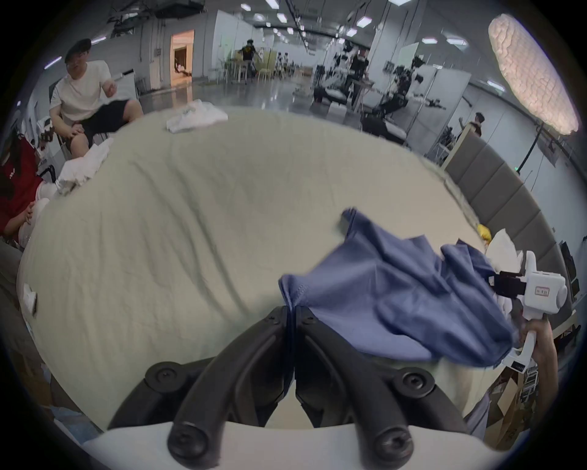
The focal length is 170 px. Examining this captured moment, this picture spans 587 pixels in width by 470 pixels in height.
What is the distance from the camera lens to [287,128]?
56.4cm

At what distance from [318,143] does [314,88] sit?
11.968 feet

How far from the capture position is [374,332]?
0.647 feet

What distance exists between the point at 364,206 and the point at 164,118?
36.07 inches

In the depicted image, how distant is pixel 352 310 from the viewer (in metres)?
0.22

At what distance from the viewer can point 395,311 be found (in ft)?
0.73

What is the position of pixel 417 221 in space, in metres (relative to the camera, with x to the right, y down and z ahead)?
(0.336, -0.039, 0.392)

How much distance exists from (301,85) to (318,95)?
186.0cm

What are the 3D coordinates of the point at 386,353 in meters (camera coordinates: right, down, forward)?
(0.121, 0.154, 0.172)

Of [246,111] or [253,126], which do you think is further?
[246,111]

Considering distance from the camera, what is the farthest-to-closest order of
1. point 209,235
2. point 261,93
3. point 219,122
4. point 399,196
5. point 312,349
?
point 261,93, point 219,122, point 399,196, point 209,235, point 312,349

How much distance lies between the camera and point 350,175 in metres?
0.44

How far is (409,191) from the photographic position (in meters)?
0.47

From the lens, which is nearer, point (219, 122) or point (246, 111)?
point (219, 122)

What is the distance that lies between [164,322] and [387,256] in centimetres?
35.5

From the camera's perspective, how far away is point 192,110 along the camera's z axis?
0.46 m

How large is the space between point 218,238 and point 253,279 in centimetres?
8.8

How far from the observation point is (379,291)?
0.24 meters

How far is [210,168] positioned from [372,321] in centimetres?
43.7

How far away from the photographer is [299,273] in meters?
0.25

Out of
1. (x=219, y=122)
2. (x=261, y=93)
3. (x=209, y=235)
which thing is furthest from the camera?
(x=261, y=93)

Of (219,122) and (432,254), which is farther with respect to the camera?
(219,122)

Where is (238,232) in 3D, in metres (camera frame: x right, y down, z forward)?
(-0.089, -0.005, 0.269)
